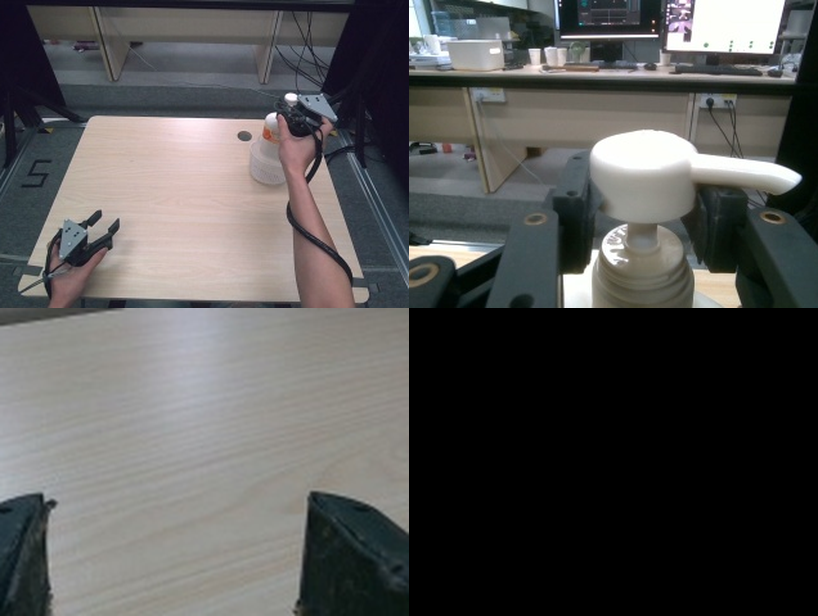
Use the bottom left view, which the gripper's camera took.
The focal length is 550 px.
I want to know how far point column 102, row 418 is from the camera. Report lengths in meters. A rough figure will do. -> ~0.32 m
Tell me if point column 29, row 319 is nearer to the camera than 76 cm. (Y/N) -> N
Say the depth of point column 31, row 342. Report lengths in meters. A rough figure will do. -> ~0.45 m
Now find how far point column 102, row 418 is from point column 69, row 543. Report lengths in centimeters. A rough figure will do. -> ~12 cm
